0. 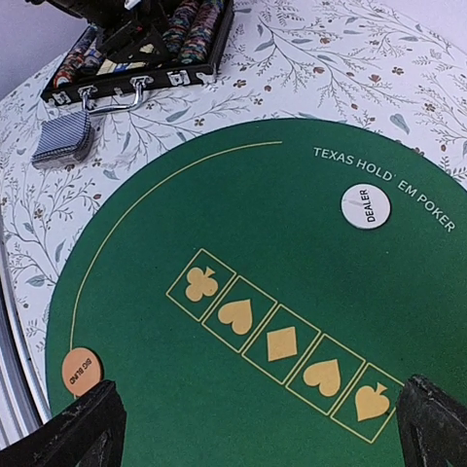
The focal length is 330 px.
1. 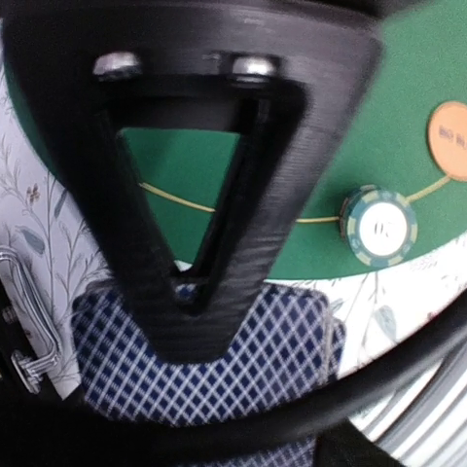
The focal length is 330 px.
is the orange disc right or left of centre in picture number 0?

left

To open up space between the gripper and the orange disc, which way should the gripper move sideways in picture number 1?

left

